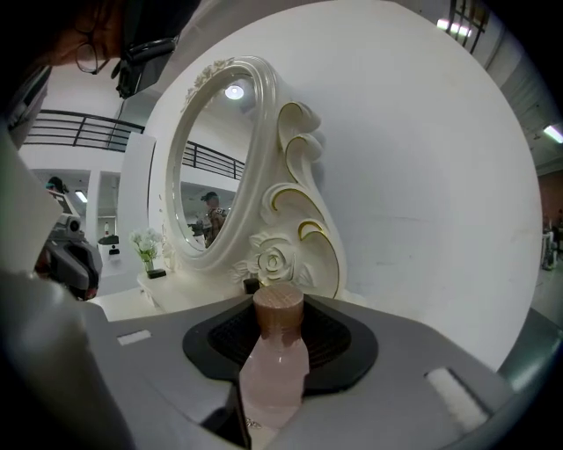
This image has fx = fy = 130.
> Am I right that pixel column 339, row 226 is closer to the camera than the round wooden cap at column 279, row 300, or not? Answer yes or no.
No
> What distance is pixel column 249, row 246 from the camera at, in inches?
8 in
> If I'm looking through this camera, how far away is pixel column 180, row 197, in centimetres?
41 cm
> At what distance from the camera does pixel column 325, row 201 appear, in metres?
0.17 m
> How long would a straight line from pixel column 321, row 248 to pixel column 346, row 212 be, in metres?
0.06 m
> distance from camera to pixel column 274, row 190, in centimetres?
17 cm
